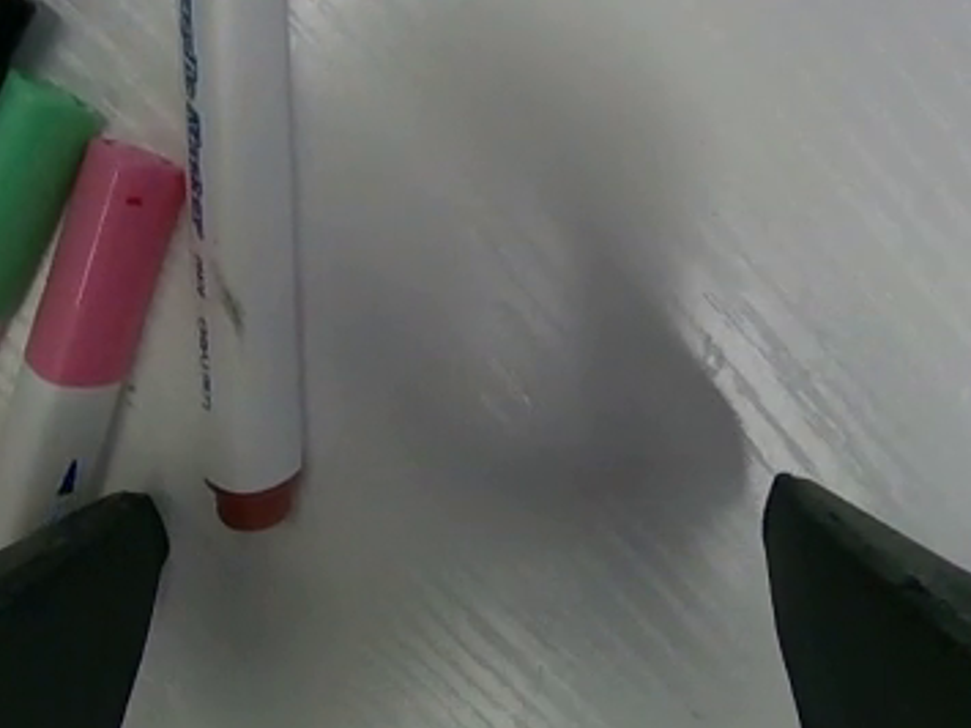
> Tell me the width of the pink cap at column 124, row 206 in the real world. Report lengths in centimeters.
Around 1.2cm, I'd say.
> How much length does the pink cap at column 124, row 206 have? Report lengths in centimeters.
That's around 3.1cm.
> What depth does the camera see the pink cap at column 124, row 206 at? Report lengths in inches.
About 5.2in from the camera.
